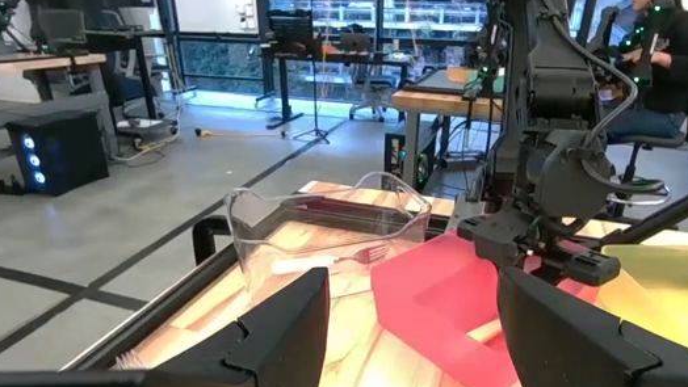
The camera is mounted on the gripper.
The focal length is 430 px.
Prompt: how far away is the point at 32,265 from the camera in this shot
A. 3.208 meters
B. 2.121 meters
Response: B

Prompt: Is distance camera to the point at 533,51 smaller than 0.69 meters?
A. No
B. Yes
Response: B

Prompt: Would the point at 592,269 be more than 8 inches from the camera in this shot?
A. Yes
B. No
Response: A

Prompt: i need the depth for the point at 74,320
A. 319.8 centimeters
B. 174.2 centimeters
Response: B

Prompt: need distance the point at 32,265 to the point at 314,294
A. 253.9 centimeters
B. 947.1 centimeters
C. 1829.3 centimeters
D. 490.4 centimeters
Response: A

